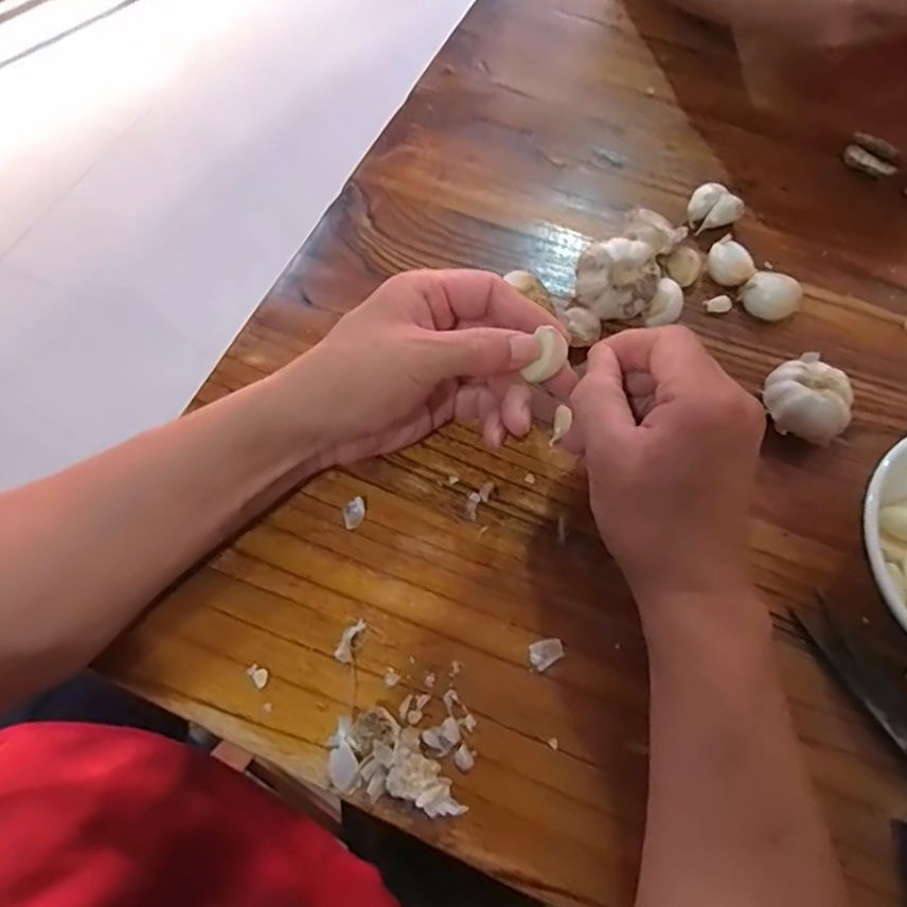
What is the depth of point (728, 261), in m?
0.403
